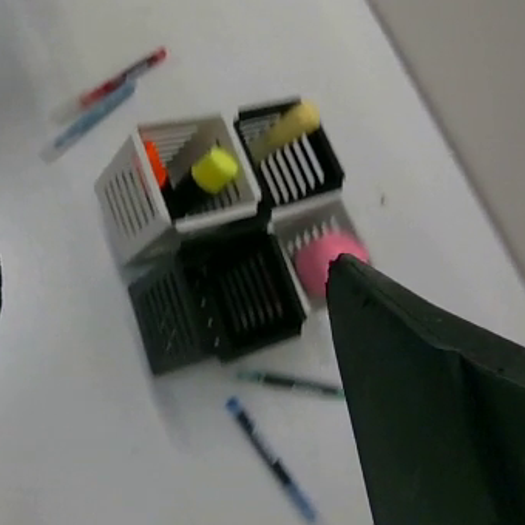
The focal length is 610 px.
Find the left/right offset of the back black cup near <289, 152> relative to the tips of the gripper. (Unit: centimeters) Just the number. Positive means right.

+9.4

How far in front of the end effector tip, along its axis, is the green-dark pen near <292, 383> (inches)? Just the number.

4.8

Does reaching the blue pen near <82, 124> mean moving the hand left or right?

left

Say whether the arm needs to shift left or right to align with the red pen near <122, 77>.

left

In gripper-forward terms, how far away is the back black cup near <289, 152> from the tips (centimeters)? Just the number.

27.9

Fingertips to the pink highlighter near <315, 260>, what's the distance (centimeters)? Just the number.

29.9

